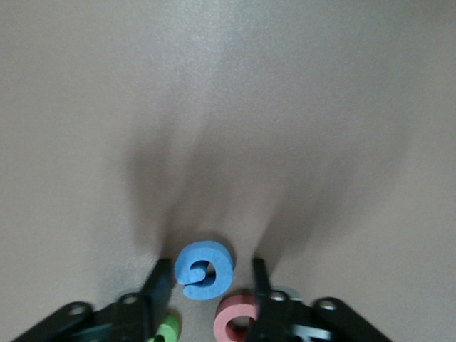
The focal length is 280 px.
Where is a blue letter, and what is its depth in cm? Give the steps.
Location: (204, 269)
Opposite edges: (197, 241), (211, 299)
Apparent size = √((211 − 197)² + (299 − 241)²) = 60 px
Real size ≈ 3.2 cm
Depth = focal length × real size / apparent size = 280 × 3.2 / 60 = 14.9 cm
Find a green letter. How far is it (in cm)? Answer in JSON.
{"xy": [166, 331], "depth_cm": 15.5}
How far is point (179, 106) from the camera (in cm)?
13.8
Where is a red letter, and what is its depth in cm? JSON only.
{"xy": [235, 320], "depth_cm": 16.1}
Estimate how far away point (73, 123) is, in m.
0.139
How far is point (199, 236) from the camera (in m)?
0.151
